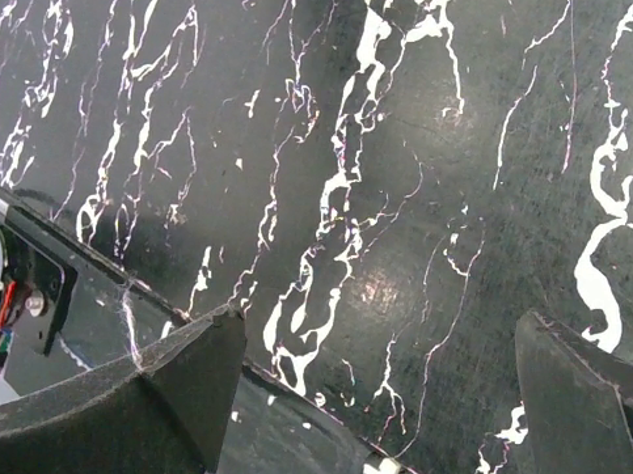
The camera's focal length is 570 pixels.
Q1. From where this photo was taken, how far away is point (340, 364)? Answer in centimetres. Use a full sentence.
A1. Looking through the camera, point (340, 364) is about 27.7 cm away.

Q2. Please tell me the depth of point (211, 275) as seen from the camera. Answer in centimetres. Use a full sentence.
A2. Looking through the camera, point (211, 275) is about 34.4 cm away.

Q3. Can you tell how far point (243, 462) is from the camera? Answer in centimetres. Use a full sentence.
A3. From the viewpoint of this photo, point (243, 462) is 31.6 cm away.

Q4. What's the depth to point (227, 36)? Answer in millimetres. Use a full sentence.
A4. The camera sees point (227, 36) at a depth of 356 mm.

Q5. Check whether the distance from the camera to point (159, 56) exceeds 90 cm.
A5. No.

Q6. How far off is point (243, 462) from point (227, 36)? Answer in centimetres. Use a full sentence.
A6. The 3D distance between point (227, 36) and point (243, 462) comes to 24.8 cm.

